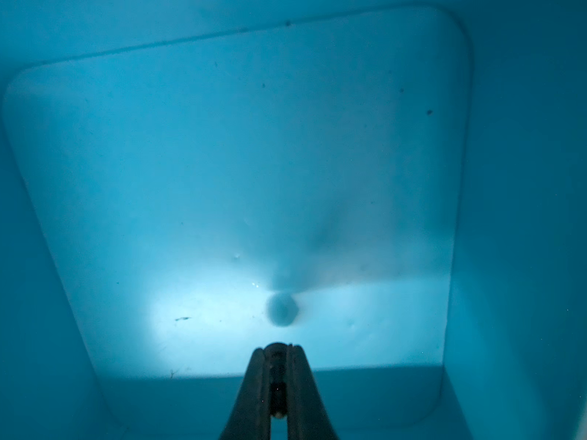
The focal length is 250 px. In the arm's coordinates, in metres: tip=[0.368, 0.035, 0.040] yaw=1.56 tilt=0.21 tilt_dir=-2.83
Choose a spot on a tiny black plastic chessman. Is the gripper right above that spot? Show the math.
Tiny black plastic chessman: pixel (277, 391)
Where the gripper would land: (276, 315)
Gap right in the picture ≈ 0.002 m
Gap up in the picture ≈ -0.005 m
Picture right, in the arm's axes = (cos(yaw), sin(yaw)) = (cos(1.56), sin(1.56)) = (0.011, 1.000)
Picture up, in the arm's axes = (-sin(yaw), cos(yaw)) = (-1.000, 0.011)
Move = gap right × picture right + gap up × picture up = 0.002 × (0.011, 1.000) + (-0.005) × (-1.000, 0.011) = (0.005, 0.002) m
New position = tip + move = (0.368, 0.035) + (0.005, 0.002) = (0.373, 0.037) m
Length of the move = √(0.005² + 0.002²) = 0.005 m
Lined up (within 0.02 m)? 0.005 < 0.02, so yes
